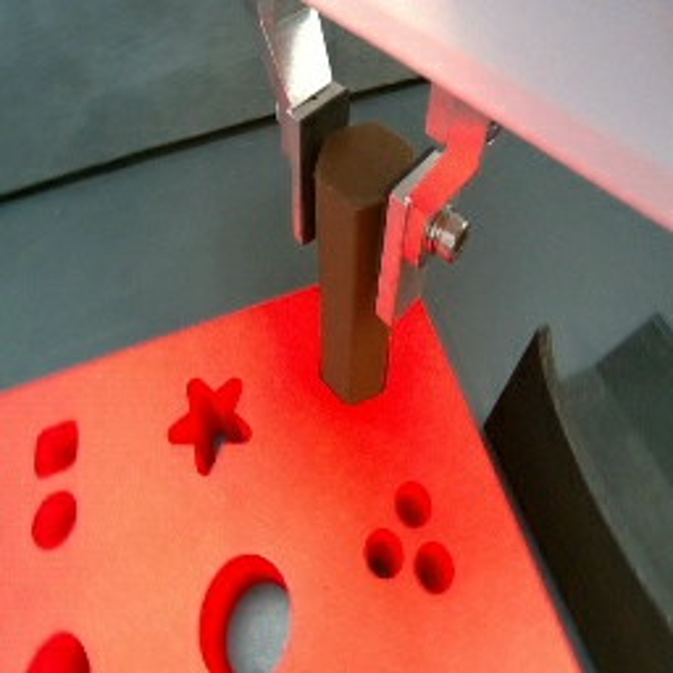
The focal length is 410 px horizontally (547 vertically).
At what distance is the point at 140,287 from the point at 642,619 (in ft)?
0.974

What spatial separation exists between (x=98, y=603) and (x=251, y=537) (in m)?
0.060

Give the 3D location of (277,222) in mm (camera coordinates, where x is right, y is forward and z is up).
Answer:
(-38, 306, 65)

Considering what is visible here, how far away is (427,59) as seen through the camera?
0.072 metres

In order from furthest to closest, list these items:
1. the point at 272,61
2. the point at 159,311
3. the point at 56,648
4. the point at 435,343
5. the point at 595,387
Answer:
the point at 159,311 → the point at 595,387 → the point at 435,343 → the point at 56,648 → the point at 272,61

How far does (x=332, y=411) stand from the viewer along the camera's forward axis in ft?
0.620

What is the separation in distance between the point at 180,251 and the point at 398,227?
0.728ft

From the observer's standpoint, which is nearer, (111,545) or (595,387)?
(111,545)

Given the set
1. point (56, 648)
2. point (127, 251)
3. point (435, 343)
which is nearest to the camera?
point (56, 648)

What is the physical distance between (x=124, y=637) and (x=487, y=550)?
0.464 feet

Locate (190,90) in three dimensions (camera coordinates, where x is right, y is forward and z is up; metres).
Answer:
(-0.111, 0.329, 0.150)

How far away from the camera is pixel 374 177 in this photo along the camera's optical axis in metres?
0.125

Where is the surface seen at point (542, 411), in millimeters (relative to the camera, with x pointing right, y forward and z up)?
(95, 182, -24)

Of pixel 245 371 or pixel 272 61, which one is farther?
pixel 245 371

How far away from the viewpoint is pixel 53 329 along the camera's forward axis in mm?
268

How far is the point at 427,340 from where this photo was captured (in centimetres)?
20.4

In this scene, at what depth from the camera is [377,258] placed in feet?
0.436

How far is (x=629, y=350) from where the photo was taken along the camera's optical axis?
233mm

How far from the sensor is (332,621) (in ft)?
0.504

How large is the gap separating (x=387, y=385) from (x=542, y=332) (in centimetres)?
7.0

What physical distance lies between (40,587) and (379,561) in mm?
137

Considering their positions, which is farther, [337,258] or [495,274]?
[495,274]

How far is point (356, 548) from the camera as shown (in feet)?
0.539
